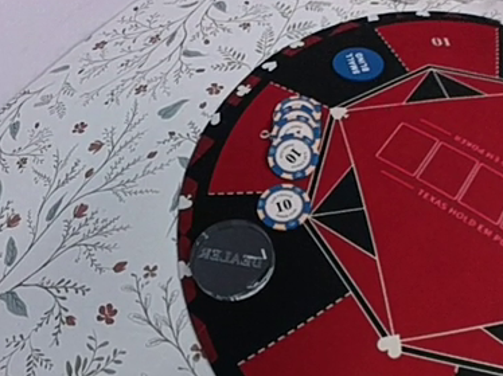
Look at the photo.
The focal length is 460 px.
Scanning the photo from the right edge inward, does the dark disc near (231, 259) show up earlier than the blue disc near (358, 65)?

No.

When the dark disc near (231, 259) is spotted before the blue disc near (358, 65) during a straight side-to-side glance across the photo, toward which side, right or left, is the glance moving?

Right.

